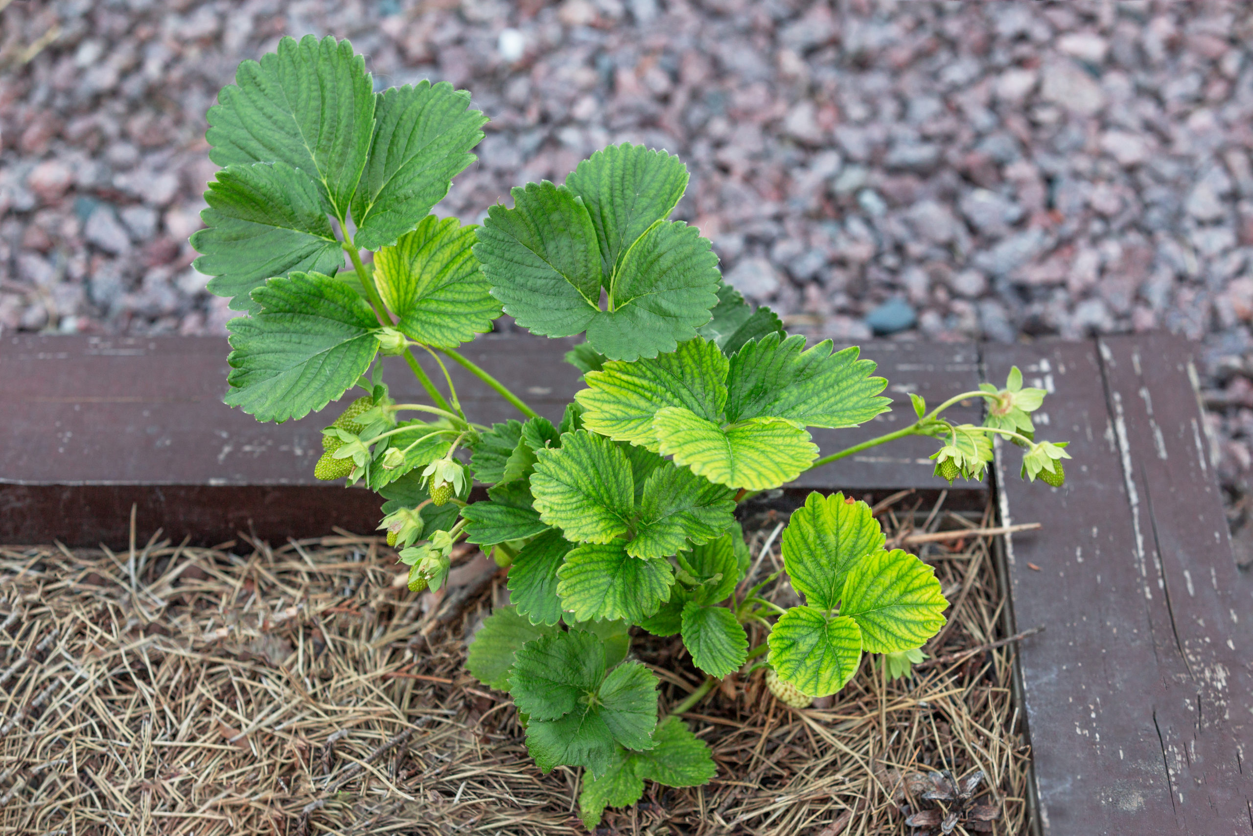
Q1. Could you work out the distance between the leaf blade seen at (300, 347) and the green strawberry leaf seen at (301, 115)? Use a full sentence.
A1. The 3D distance between the leaf blade seen at (300, 347) and the green strawberry leaf seen at (301, 115) comes to 107 millimeters.

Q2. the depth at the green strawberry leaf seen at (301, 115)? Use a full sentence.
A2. Judging by eye, the green strawberry leaf seen at (301, 115) is 564 millimeters from the camera.

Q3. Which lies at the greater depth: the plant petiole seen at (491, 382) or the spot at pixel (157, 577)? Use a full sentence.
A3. In terms of distance to the camera, between the plant petiole seen at (491, 382) and the spot at pixel (157, 577) the larger belongs to the spot at pixel (157, 577).

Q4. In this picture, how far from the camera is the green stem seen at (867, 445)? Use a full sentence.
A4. Along the camera's viewing axis, the green stem seen at (867, 445) is 557 millimeters out.

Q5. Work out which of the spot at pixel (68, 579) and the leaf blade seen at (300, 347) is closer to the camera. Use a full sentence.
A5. Of the spot at pixel (68, 579) and the leaf blade seen at (300, 347), nearest the camera position is the leaf blade seen at (300, 347).

